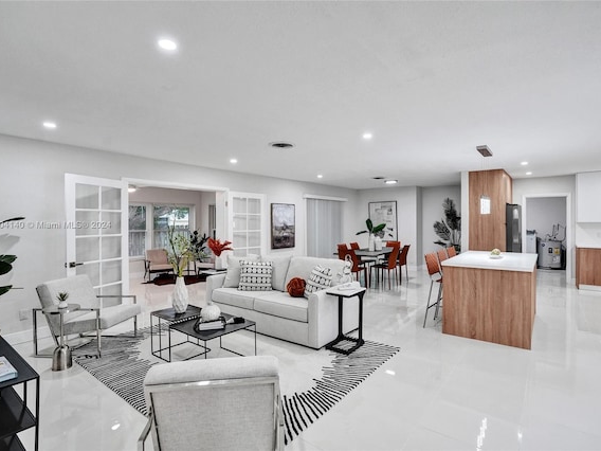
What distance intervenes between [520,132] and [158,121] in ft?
13.6

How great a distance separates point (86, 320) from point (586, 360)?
17.0ft

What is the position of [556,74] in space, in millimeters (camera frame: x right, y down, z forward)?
(1870, -1103, 2301)

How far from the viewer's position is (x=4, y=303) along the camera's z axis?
4.04m

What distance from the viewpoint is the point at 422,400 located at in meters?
2.55

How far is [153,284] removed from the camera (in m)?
7.86

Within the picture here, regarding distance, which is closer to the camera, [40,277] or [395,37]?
[395,37]

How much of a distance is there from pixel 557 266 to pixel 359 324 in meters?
8.34

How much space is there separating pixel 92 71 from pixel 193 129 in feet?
4.83

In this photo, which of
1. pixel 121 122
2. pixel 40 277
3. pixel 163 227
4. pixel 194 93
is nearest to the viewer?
pixel 194 93

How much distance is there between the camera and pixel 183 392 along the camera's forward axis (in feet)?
4.50

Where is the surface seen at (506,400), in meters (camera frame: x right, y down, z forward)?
(1.63, 1.39, 2.51)

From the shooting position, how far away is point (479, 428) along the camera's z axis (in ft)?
7.19

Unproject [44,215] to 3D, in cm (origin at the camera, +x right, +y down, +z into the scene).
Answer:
(-328, -13, 433)

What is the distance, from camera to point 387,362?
128 inches

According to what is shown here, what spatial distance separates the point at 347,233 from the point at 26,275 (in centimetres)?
792

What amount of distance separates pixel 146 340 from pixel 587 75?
16.4 ft

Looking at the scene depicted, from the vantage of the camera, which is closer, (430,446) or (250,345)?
(430,446)

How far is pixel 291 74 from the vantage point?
7.85 feet

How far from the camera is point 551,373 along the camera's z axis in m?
2.94

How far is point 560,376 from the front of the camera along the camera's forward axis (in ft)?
9.41

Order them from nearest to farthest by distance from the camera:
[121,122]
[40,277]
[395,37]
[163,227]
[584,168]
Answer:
[395,37], [121,122], [40,277], [584,168], [163,227]
